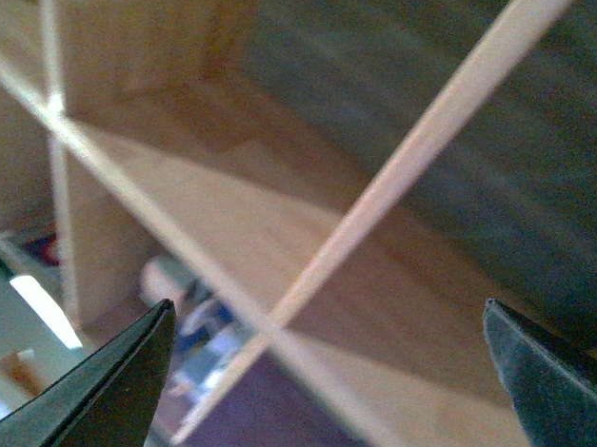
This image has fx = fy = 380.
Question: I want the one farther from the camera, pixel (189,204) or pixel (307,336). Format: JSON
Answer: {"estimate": "pixel (189,204)"}

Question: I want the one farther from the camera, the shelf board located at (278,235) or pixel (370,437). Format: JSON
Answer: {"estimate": "shelf board located at (278,235)"}

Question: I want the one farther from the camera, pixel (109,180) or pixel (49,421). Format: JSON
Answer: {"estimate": "pixel (109,180)"}

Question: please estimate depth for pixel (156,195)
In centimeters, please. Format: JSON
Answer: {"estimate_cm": 39.1}

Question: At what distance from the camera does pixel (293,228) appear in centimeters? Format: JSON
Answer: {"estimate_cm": 44.6}

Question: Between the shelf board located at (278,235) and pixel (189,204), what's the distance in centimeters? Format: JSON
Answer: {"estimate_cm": 10.2}

